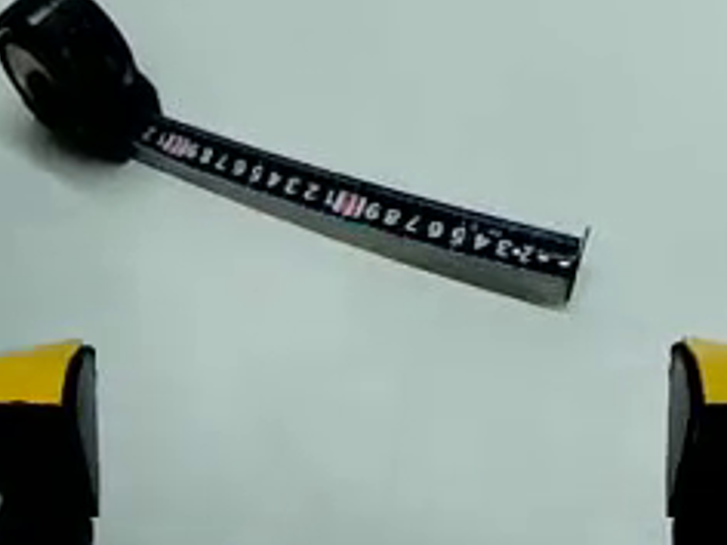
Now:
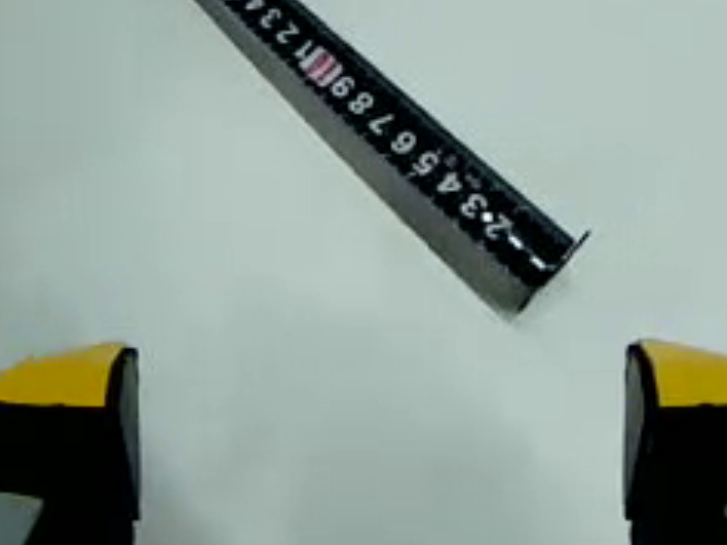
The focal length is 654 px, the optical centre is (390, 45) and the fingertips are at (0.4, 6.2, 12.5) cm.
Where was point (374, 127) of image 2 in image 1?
[410, 228]
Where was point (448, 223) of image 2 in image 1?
[496, 266]
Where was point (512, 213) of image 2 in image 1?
[531, 241]
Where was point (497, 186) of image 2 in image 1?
[513, 228]
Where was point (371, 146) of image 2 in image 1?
[415, 241]
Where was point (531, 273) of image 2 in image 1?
[565, 271]
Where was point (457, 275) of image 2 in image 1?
[512, 297]
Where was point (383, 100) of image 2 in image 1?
[406, 208]
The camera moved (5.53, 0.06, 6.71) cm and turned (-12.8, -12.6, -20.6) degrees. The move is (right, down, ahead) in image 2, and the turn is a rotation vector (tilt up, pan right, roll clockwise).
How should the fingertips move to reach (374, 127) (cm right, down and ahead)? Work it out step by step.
Match in image 1: (410, 228)
Lens distortion: small
Without the rotation = (410, 228) rotated by (12.8, 12.6, 20.6) degrees = (511, 103)
Disparity in x = 511 - 374 = 137 px
Pixels from centre = 511 - 390 = 121 px
Depth = (focal length × move right - pixels from centre × move ahead) / disparity = (654 × 5.53 - 121 × 6.71) / 137 = (3616.62 - 811.91) / 137 = 2804.71 / 137 = 20.5 cm
Right of the camera = (x - centre x) × depth / focal length = (374 - 390) × 20.5 / 654 = -0.5 cm
Down from the camera = (y - centre y) × depth / focal length = (127 - 45) × 20.5 / 654 = 2.6 cm
Offset = (right, down, depth) - fingertips = (-0.5, 2.6, 20.5) - (0.4, 6.2, 12.5) = (-0.9, -3.6, 8.0) cm
Between the fingers? no
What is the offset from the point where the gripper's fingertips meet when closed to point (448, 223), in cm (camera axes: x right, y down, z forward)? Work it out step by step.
Match in image 1: (496, 266)
Lens distortion: small
Without the rotation = (496, 266) rotated by (12.8, 12.6, 20.6) degrees = (578, 169)
Disparity in x = 578 - 448 = 130 px
Pixels from centre = 578 - 390 = 188 px
Depth = (focal length × move right - pixels from centre × move ahead) / disparity = (654 × 5.53 - 188 × 6.71) / 130 = (3616.62 - 1261.48) / 130 = 2355.14 / 130 = 18.1 cm
Right of the camera ≈ 1.7 cm
Down from the camera ≈ 5.1 cm
Offset = (right, down, depth) - fingertips = (1.7, 5.1, 18.1) - (0.4, 6.2, 12.5) = (1.3, -1.1, 5.6) cm
Between the fingers? no
